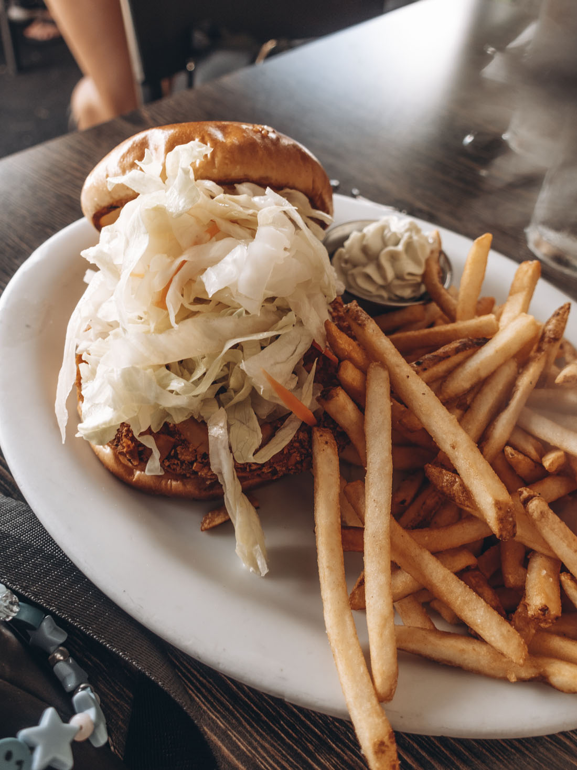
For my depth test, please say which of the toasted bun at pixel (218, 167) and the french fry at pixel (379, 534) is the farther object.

the toasted bun

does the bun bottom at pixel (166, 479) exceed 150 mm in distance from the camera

yes

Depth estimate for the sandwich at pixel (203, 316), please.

about 266 mm

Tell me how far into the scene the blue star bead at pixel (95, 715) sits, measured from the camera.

about 190 mm

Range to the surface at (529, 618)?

about 240 mm

